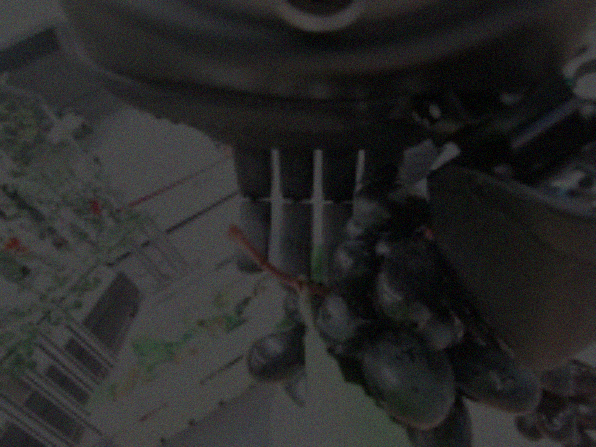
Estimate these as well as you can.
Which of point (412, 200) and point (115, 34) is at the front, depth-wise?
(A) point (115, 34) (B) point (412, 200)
A

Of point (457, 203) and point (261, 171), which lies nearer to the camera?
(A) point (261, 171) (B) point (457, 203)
B

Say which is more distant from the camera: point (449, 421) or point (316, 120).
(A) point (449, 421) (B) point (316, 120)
A

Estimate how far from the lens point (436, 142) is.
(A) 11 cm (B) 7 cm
B

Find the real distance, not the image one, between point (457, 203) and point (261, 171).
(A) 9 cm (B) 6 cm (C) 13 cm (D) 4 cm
A

